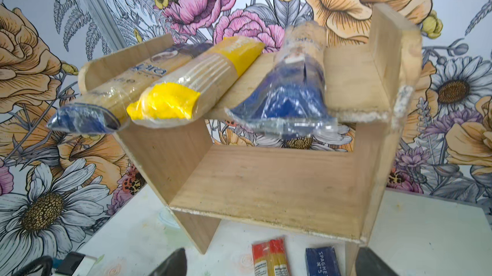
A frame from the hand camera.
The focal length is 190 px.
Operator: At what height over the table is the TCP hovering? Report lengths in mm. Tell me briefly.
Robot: The drop is 428 mm.
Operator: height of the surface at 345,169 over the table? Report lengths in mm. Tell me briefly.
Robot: It's 214 mm up.
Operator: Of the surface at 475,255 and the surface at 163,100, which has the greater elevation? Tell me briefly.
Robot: It's the surface at 163,100.
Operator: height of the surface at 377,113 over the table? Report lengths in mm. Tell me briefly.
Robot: It's 425 mm up.
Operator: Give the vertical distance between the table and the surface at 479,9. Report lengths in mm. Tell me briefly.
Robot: Its height is 439 mm.
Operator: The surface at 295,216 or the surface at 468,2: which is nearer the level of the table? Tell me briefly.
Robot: It's the surface at 295,216.
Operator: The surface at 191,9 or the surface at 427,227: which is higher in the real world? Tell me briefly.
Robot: The surface at 191,9 is higher.
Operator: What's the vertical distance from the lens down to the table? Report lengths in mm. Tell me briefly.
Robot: It's 526 mm up.
